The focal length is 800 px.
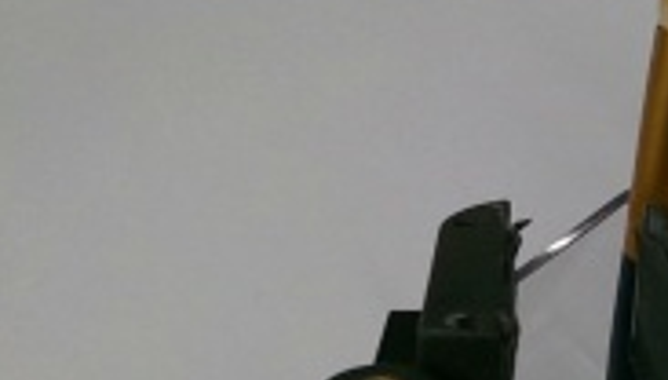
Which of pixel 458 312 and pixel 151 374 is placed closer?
pixel 458 312

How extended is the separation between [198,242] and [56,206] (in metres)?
0.066

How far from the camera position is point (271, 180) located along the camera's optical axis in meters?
0.289

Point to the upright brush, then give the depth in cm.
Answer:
(662, 115), 9.2 cm

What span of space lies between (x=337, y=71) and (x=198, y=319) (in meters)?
0.110

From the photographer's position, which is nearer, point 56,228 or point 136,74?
point 56,228

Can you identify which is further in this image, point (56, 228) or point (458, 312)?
point (56, 228)

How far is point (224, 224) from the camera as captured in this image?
0.932ft

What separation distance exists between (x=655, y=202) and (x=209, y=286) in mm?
197

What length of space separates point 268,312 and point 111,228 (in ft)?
0.253

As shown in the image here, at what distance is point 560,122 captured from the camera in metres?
0.262

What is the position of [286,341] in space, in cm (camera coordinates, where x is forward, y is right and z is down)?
(24.6, -1.3, 4.6)

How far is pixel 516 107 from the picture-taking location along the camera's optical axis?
0.273m

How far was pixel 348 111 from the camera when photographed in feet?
0.979

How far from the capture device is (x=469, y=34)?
0.304 m

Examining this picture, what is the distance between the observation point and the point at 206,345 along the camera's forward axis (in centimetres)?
25.5

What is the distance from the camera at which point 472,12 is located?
311mm

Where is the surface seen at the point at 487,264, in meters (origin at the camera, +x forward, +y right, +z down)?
(0.085, 0.017, 0.008)
